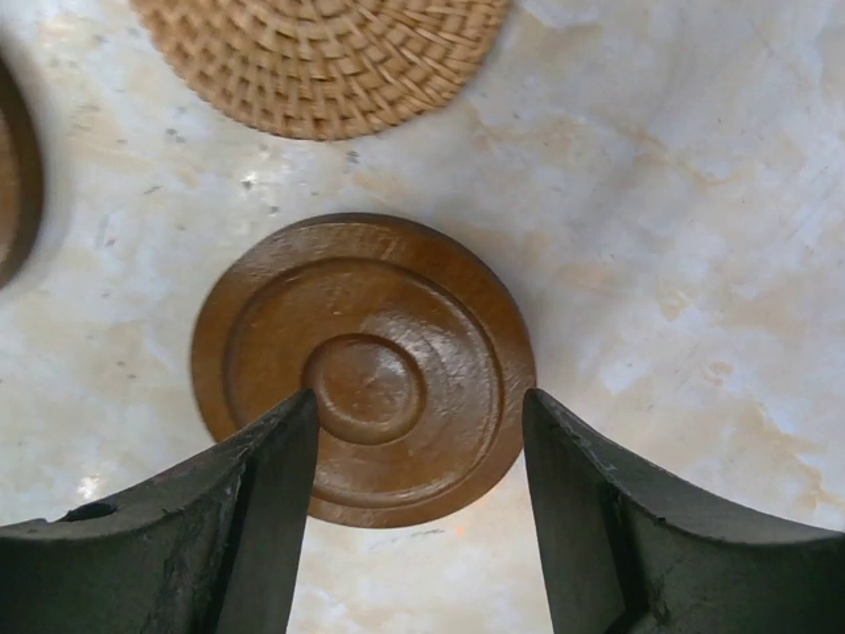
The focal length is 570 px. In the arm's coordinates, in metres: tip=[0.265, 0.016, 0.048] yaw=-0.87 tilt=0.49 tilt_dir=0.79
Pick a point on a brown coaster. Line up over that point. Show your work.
Brown coaster: pixel (358, 311)
Where the gripper would land: (426, 352)
Gap right in the image: about -0.020 m
Gap up in the image: about 0.013 m
Image right, in the arm's axes = (cos(yaw), sin(yaw)) = (cos(-0.87), sin(-0.87)) = (0.645, -0.764)
Image up, in the arm's axes = (-sin(yaw), cos(yaw)) = (0.764, 0.645)
Move = gap right * image right + gap up * image up = -0.020 * (0.645, -0.764) + 0.013 * (0.764, 0.645) = (-0.003, 0.024) m
New position = tip + move = (0.265, 0.016) + (-0.003, 0.024) = (0.262, 0.040) m
Distance to move = sqrt((-0.003)^2 + 0.024^2) = 0.024 m
Lined up to begin with (within 0.02 m)? 0.024 >= 0.02, so no
